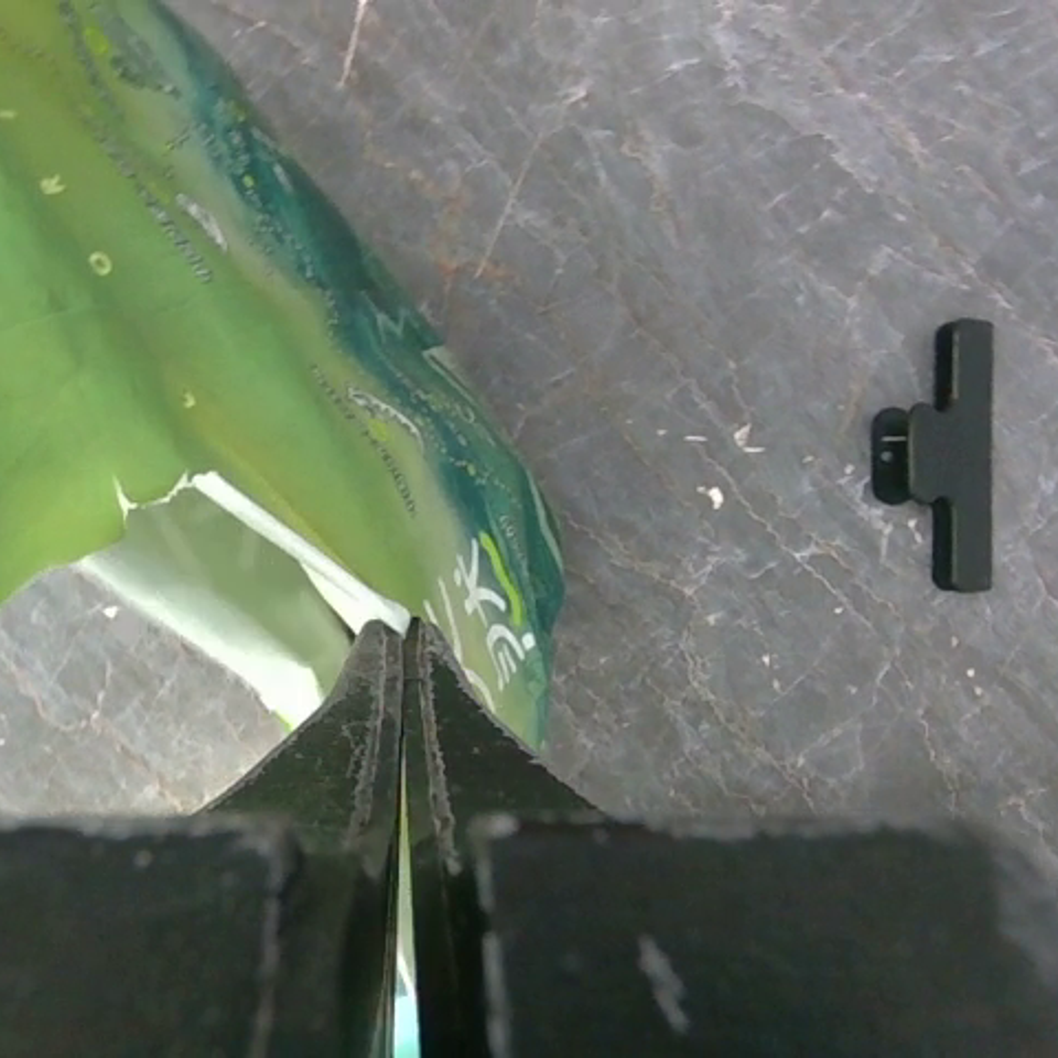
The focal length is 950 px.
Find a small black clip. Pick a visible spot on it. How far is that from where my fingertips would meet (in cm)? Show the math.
Where the fingertips would meet: at (404, 644), depth ≈ 14.9 cm
Small black clip: at (931, 439), depth ≈ 34.0 cm
Ahead = object depth - fingertip depth = 34.0 - 14.9 = 19.1 cm
Right of the fingertips ≈ 18.7 cm
Down from the fingertips ≈ -5.1 cm
Distance = √(ahead² + right² + down²) = √(19.1² + 18.7² + (-5.1)²) = 27.2 cm
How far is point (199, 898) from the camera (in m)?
0.033
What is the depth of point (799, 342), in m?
0.358
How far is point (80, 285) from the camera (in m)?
0.126
